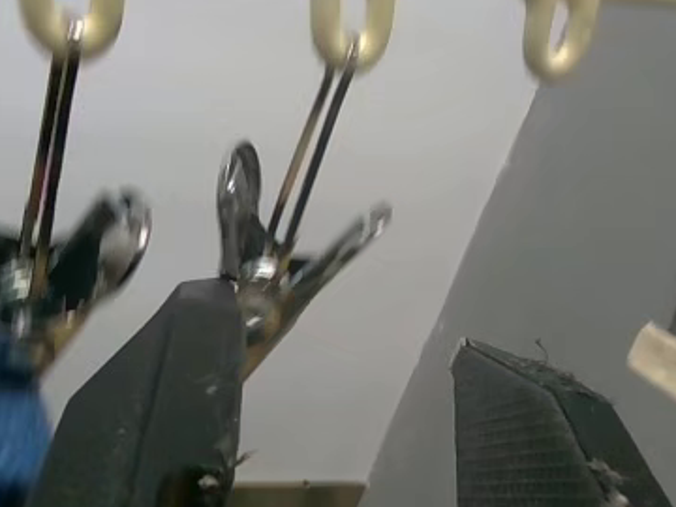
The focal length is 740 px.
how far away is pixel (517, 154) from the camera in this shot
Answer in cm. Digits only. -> 93.9
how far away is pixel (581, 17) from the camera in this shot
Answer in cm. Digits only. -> 16.8
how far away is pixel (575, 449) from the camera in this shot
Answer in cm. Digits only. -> 7.6
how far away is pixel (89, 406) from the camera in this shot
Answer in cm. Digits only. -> 7.0
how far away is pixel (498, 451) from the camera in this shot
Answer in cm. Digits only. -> 8.6
